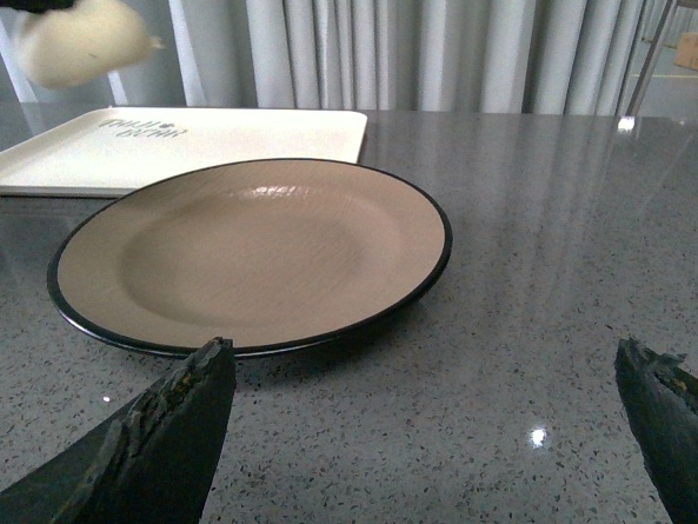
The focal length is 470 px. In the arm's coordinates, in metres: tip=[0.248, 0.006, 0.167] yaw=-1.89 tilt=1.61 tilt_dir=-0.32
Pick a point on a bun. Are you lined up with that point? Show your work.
Bun: pixel (81, 39)
Spot straight below the gripper: below the image
Offset right in the image ≈ -0.175 m
Offset up in the image ≈ 0.212 m
Image right, in the arm's axes = (cos(yaw), sin(yaw)) = (cos(-1.89), sin(-1.89)) = (-0.314, -0.949)
Image up, in the arm's axes = (-sin(yaw), cos(yaw)) = (0.949, -0.314)
Move = offset right · image right + offset up · image up = -0.175 · (-0.314, -0.949) + 0.212 · (0.949, -0.314) = (0.256, 0.100) m
New position = tip + move = (0.248, 0.006) + (0.256, 0.100) = (0.504, 0.106) m
Distance to move = √(0.256² + 0.100²) = 0.275 m
Lined up (within 0.02 m)? 0.275 ≥ 0.02, so no
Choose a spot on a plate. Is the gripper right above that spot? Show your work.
Plate: pixel (253, 247)
Spot straight below the gripper: below the image
Offset right in the image ≈ -0.095 m
Offset up in the image ≈ 0.204 m
Image right, in the arm's axes = (cos(yaw), sin(yaw)) = (cos(-1.89), sin(-1.89)) = (-0.314, -0.949)
Image up, in the arm's axes = (-sin(yaw), cos(yaw)) = (0.949, -0.314)
Move = offset right · image right + offset up · image up = -0.095 · (-0.314, -0.949) + 0.204 · (0.949, -0.314) = (0.223, 0.026) m
New position = tip + move = (0.248, 0.006) + (0.223, 0.026) = (0.471, 0.032) m
Distance to move = √(0.223² + 0.026²) = 0.225 m
Lined up (within 0.02 m)? 0.225 ≥ 0.02, so no
